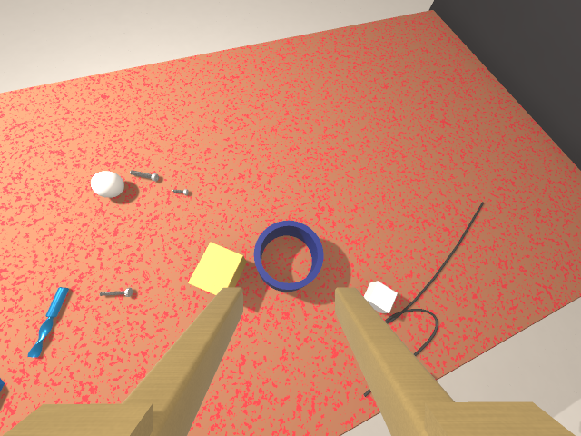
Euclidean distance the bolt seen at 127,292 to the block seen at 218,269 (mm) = 130
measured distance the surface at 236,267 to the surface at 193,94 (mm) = 357
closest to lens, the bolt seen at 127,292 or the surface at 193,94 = bolt seen at 127,292
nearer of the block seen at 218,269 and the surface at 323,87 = block seen at 218,269
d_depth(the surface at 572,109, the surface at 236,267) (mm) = 141
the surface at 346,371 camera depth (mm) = 306
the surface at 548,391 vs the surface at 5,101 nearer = surface at 5,101
